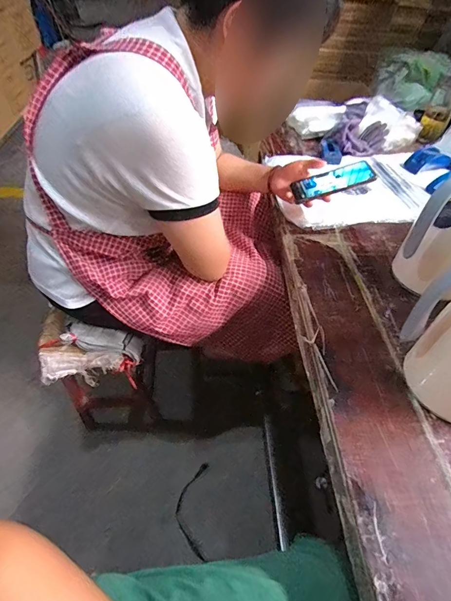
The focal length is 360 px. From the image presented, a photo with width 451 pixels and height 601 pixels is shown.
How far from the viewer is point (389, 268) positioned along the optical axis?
708 millimetres

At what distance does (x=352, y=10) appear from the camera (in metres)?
2.026

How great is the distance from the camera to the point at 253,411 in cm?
117.4

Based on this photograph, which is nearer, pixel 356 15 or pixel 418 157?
pixel 418 157

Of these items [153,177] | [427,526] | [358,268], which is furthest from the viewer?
[358,268]

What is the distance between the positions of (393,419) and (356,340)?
0.449 ft

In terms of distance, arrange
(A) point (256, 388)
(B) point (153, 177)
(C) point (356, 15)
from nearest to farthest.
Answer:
1. (B) point (153, 177)
2. (A) point (256, 388)
3. (C) point (356, 15)

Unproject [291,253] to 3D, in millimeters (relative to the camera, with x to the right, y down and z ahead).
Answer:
(134, -97, 729)

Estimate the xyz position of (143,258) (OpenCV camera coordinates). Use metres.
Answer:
(-0.161, -0.082, 0.700)

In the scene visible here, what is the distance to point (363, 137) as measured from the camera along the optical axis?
1041 millimetres

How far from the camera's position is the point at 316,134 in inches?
42.69

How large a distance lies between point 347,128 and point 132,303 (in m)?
0.807

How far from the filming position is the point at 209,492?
1035mm

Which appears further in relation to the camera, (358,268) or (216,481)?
(216,481)

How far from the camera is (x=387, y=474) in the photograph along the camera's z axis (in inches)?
17.36

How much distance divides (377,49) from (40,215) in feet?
8.212

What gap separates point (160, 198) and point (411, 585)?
56.9cm

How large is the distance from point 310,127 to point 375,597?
3.598 feet

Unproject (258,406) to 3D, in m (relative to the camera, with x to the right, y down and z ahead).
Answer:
(0.110, 0.352, 1.180)

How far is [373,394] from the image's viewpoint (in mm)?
519

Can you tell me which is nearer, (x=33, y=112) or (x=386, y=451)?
(x=386, y=451)

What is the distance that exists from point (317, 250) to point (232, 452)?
2.304 ft

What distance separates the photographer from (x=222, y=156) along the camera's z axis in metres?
0.852
